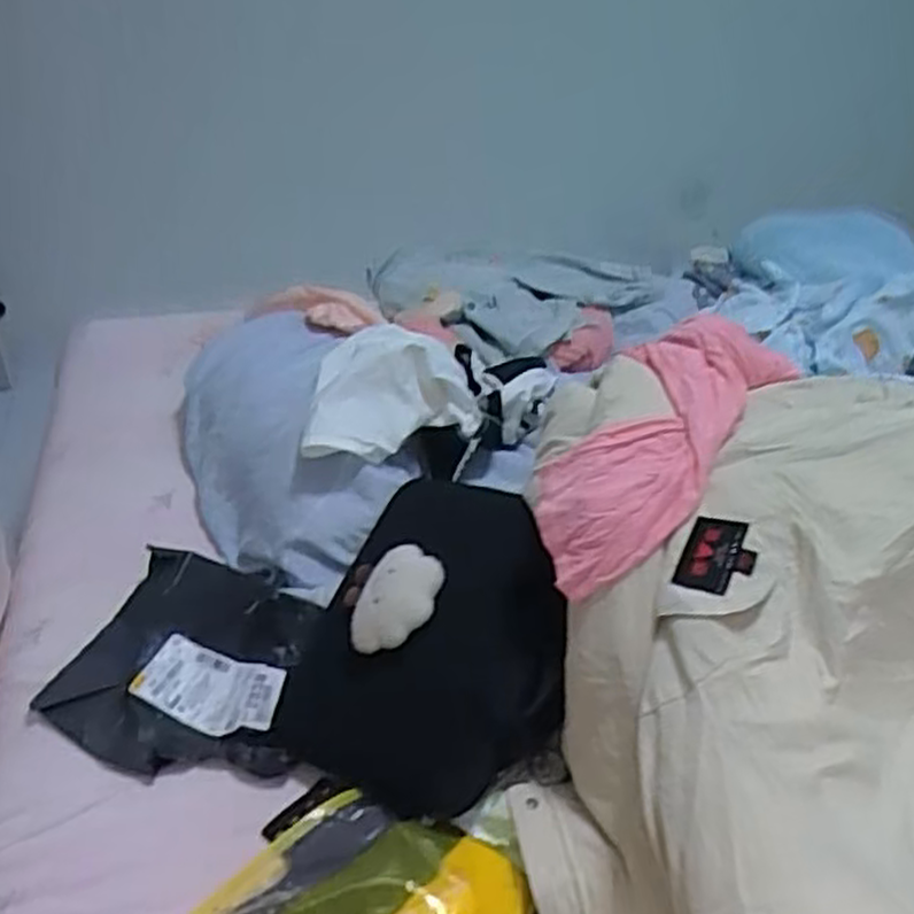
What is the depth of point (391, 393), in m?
0.979
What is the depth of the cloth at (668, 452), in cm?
79.4
